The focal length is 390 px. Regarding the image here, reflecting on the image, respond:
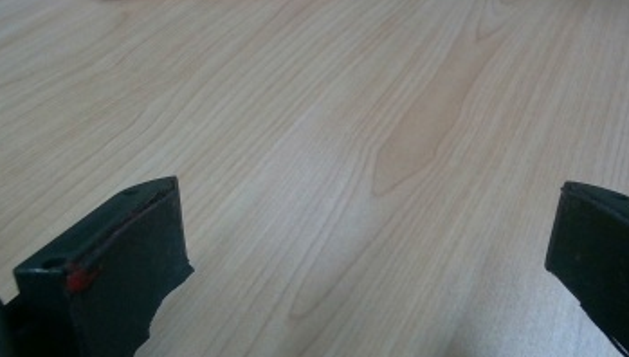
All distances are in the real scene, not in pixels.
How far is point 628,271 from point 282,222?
0.112 m

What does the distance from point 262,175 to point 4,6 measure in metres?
0.276

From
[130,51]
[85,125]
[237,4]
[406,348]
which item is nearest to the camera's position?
[406,348]

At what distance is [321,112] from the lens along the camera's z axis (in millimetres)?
195

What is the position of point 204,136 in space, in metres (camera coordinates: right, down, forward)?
(-0.053, -0.020, 0.191)

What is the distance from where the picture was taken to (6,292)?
145mm

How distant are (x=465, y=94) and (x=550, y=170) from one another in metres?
0.057

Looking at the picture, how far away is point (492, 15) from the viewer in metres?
0.240

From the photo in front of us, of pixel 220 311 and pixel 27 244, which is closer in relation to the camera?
pixel 220 311

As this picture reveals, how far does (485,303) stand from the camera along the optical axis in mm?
128

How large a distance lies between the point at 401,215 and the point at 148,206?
0.101m

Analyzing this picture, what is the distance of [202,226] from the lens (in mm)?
158

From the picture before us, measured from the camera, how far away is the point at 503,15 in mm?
239

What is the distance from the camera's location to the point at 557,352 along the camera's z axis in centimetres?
11.6

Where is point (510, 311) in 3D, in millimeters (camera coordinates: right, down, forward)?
(65, 44, 125)

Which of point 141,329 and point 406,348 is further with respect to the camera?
point 406,348

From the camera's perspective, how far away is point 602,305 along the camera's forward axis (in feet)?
0.246

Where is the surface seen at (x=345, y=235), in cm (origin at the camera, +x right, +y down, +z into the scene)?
(1.2, 2.2, 14.9)

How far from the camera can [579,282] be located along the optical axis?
0.265 feet

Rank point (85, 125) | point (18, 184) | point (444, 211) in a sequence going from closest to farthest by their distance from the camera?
point (444, 211)
point (18, 184)
point (85, 125)

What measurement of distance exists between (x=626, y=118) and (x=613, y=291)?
14.5 cm

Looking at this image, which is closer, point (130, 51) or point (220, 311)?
point (220, 311)

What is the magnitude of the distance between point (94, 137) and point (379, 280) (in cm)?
15.5
